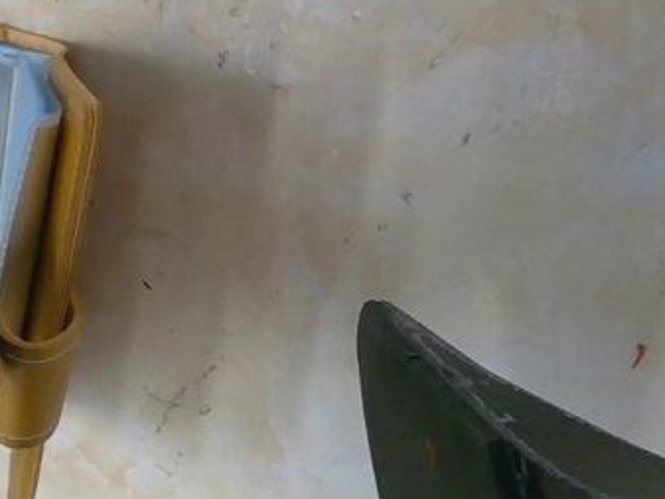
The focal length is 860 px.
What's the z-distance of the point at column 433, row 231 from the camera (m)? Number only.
0.188

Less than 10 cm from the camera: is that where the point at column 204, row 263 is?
no

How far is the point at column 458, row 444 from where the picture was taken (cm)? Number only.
9.9

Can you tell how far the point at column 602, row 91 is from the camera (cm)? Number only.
16.9

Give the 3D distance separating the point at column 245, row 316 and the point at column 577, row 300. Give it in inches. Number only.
3.0

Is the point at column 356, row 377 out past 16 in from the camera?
no

